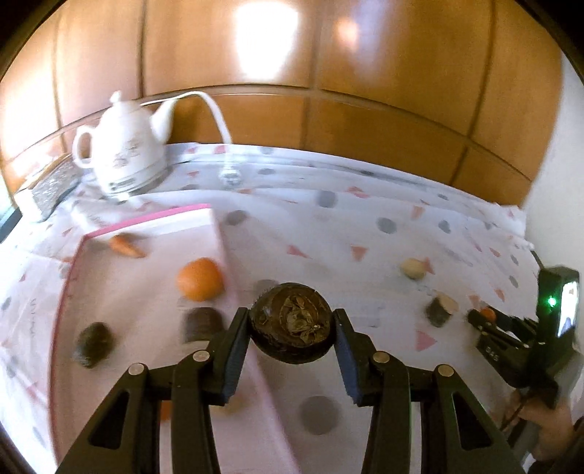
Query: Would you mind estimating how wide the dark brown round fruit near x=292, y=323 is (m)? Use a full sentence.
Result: Width-wise, the dark brown round fruit near x=292, y=323 comes in at 0.040 m.
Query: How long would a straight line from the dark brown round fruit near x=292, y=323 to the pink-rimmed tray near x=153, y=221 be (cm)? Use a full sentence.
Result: A string stretched from the dark brown round fruit near x=292, y=323 to the pink-rimmed tray near x=153, y=221 would measure 23.0 cm.
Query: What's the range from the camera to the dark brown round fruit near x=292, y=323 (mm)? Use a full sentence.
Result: The dark brown round fruit near x=292, y=323 lies at roughly 98 mm from the camera.
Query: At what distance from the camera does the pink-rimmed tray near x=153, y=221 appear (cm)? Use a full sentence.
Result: The pink-rimmed tray near x=153, y=221 sits 23.7 cm from the camera.
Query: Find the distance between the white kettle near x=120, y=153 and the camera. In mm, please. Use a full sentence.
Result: From where the picture was taken, the white kettle near x=120, y=153 is about 259 mm away.
